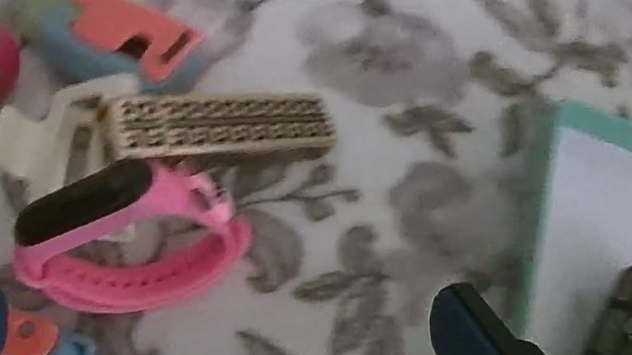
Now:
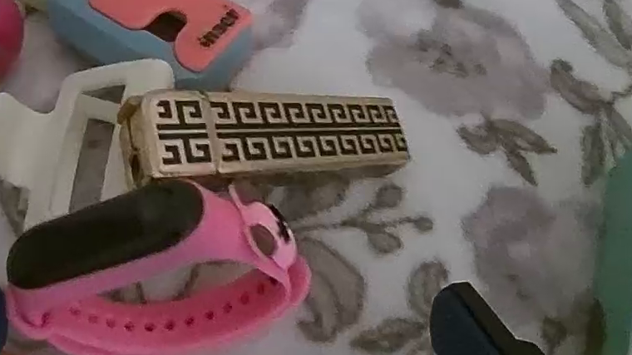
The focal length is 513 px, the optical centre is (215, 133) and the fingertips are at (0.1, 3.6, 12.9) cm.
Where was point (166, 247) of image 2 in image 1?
[125, 206]
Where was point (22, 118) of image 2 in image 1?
[22, 127]
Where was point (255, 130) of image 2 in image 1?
[200, 121]
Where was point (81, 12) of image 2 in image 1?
[66, 41]
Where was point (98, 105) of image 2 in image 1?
[83, 114]
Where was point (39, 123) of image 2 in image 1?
[36, 130]
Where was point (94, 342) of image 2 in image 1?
[84, 295]
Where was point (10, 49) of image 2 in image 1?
[10, 74]
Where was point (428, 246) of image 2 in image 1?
[357, 213]
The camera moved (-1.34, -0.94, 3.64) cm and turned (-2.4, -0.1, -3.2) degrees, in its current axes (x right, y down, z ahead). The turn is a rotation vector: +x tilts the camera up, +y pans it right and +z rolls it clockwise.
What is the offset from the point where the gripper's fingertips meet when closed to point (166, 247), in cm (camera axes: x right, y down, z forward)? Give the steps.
Same point in image 1: (125, 206)
Lens distortion: small
Without the rotation = (125, 206) rotated by (2.4, 0.1, 3.2) degrees = (123, 179)
Shift in y = 179 - 247 = -68 px
Pixels from centre = 179 - 133 = 46 px
Depth = (focal length * move down - pixels from centre * move ahead) / shift = (513 * (-0.94) - 46 * 3.64) / (-68) = (-482.22 - 167.44) / (-68) = -649.66 / (-68) = 9.6 cm
Right of the camera = (x - centre x) * depth / focal length = (166 - 215) * 9.6 / 513 = -0.9 cm
Down from the camera = (y - centre y) * depth / focal length = (247 - 133) * 9.6 / 513 = 2.1 cm
Offset = (right, down, depth) - fingertips = (-0.9, 2.1, 9.6) - (0.1, 3.6, 12.9) = (-1.0, -1.5, -3.3) cm
Between the fingers? no
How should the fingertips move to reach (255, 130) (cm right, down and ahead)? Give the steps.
Same point in image 1: (200, 121)
Lens distortion: small
Without the rotation = (200, 121) rotated by (2.4, 0.1, 3.2) degrees = (202, 99)
Shift in x = 202 - 255 = -53 px
Pixels from centre = 202 - 215 = -13 px
Depth = (focal length * move right - pixels from centre * move ahead) / shift = (513 * (-1.34) - (-13) * 3.64) / (-53) = (-687.42 - (-47.32)) / (-53) = -640.1 / (-53) = 12.1 cm
Right of the camera = (x - centre x) * depth / focal length = (255 - 215) * 12.1 / 513 = 0.9 cm
Down from the camera = (y - centre y) * depth / focal length = (130 - 133) * 12.1 / 513 = -0.1 cm
Offset = (right, down, depth) - fingertips = (0.9, -0.1, 12.1) - (0.1, 3.6, 12.9) = (0.8, -3.7, -0.8) cm
Between the fingers? no
